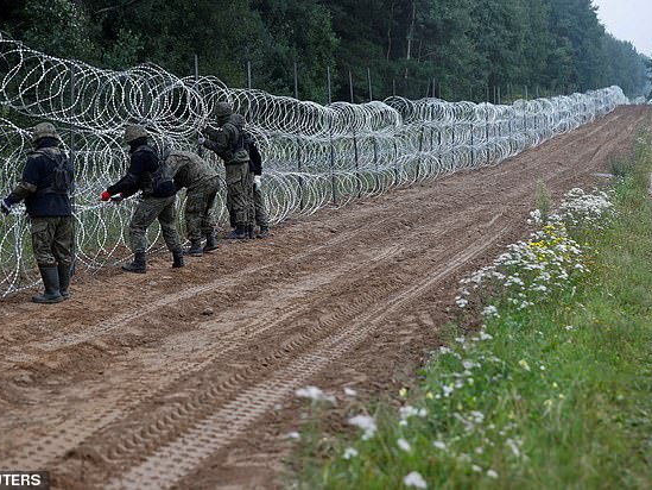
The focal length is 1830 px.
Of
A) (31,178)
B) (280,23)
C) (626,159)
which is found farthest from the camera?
(280,23)

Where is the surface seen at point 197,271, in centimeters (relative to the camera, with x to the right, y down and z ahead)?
(-152, 32, 2175)

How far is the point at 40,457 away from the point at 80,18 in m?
35.2

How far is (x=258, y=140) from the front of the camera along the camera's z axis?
3100 centimetres

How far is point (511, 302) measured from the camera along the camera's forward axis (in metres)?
16.0

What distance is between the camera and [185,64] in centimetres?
5669

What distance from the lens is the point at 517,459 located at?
887 centimetres

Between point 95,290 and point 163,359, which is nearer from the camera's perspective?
point 163,359

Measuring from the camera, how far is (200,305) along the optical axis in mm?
18345

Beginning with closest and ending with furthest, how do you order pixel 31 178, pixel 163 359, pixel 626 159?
pixel 163 359 < pixel 31 178 < pixel 626 159

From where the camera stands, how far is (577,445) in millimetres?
9764

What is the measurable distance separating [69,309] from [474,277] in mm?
3915

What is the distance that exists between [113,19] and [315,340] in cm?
3910

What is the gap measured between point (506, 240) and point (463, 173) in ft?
79.5

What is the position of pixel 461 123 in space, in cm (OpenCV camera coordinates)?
(378, -340, 5118)

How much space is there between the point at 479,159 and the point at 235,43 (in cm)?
1112

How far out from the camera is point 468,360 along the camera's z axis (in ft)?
39.5

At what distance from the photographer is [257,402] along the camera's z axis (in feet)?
40.1

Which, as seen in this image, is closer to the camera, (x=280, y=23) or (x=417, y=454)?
(x=417, y=454)

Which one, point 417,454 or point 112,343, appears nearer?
point 417,454

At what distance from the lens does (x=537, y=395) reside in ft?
35.9

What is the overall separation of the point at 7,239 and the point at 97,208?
1595 mm

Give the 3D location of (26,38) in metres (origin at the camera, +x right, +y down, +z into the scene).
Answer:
(-7.05, -4.85, 43.16)
